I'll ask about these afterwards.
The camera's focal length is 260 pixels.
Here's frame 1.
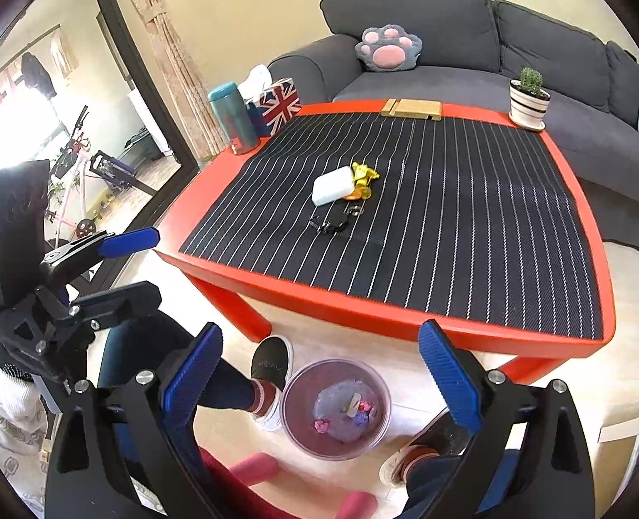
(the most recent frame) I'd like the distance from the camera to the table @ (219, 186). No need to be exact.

451 mm.

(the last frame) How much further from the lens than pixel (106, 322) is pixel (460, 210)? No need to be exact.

187 mm.

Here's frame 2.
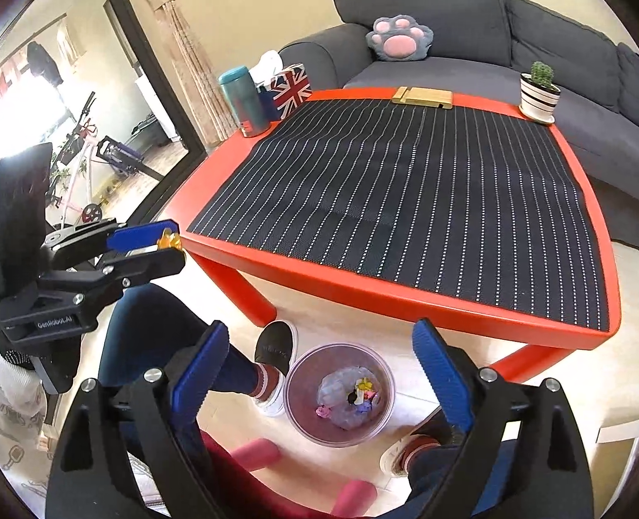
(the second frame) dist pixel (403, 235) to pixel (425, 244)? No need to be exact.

26 mm.

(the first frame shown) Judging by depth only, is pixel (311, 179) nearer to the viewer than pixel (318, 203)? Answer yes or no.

No.

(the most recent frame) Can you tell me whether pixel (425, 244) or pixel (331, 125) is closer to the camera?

Pixel (425, 244).

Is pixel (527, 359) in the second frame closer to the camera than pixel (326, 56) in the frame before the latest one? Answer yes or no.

Yes.

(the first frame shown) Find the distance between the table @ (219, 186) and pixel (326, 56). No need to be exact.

639 mm.

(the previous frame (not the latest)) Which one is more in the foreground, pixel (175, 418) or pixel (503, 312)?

Pixel (175, 418).

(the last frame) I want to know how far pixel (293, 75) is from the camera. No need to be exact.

496 mm.

